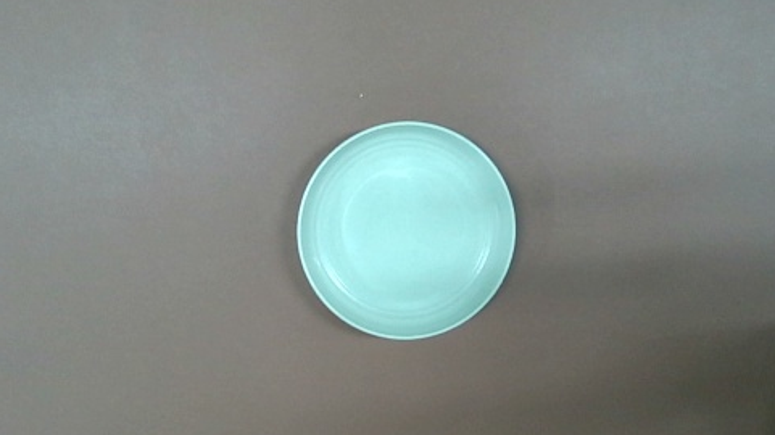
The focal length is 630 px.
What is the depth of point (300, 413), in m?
0.565
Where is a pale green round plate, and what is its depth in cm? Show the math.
Pixel: (406, 219)
Endpoints: (298, 231), (514, 231)
Apparent span = 514 − 298 = 216 px
Real span ≈ 18.1 cm
Depth = focal length × real span ÷ apparent span = 630 × 18.1 ÷ 216 = 52.8 cm
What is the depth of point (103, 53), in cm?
51.2
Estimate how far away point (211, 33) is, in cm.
51.0
